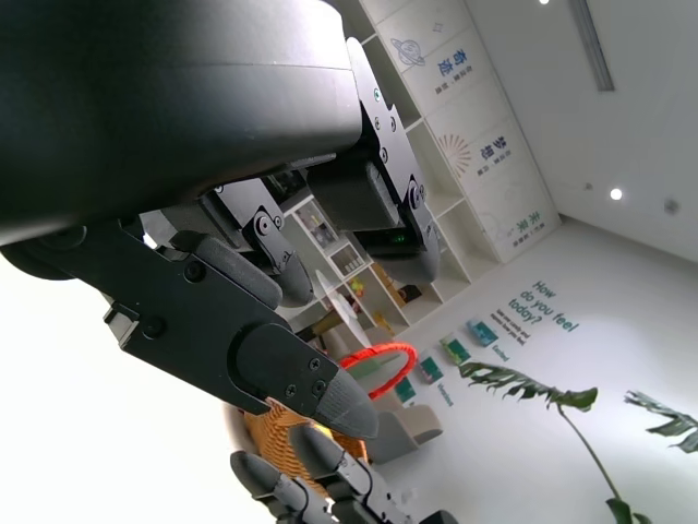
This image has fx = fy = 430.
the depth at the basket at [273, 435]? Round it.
approx. 49 cm
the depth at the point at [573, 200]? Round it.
approx. 356 cm
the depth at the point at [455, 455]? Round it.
approx. 283 cm
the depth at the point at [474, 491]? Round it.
approx. 258 cm
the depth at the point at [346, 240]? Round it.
approx. 375 cm
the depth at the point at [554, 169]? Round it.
approx. 351 cm
